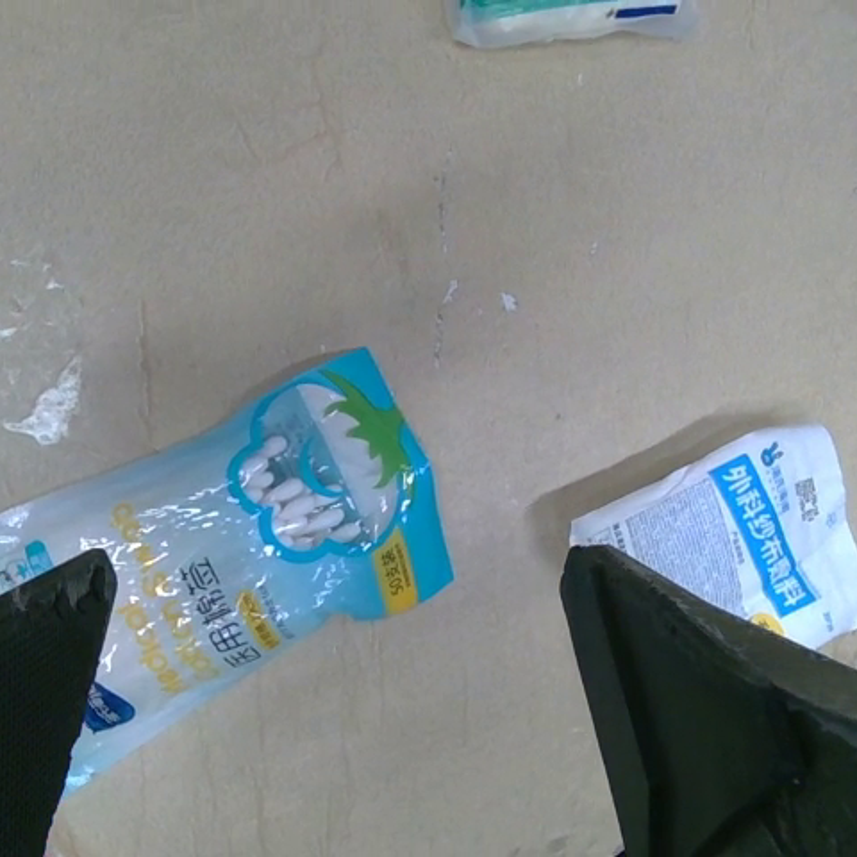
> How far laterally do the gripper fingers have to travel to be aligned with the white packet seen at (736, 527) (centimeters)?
Right 13.4cm.
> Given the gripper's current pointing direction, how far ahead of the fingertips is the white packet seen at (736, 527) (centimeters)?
8.4cm.
